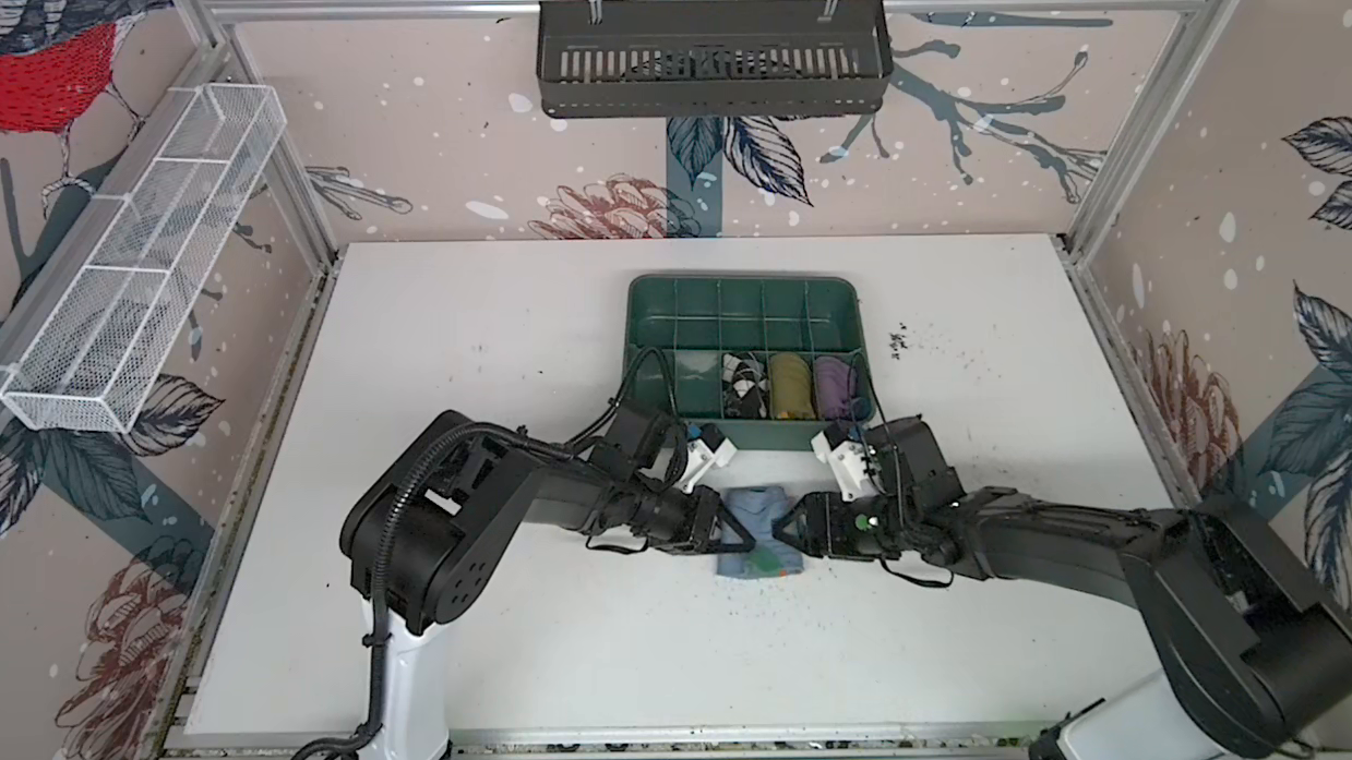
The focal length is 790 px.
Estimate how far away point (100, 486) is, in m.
0.797
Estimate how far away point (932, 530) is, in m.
0.704
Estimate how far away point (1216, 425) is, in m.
0.964
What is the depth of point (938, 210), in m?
1.222
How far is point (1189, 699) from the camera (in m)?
0.478
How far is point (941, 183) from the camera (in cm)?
119.3
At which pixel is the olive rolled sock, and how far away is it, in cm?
(791, 387), 98.6 cm
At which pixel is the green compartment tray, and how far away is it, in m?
(816, 316), 1.129 m
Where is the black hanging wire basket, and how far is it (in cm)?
(639, 57), 107.5 cm
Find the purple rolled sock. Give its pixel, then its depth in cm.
(835, 378), 98.7 cm
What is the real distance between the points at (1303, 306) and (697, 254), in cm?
74.6
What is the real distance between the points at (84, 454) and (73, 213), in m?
0.234
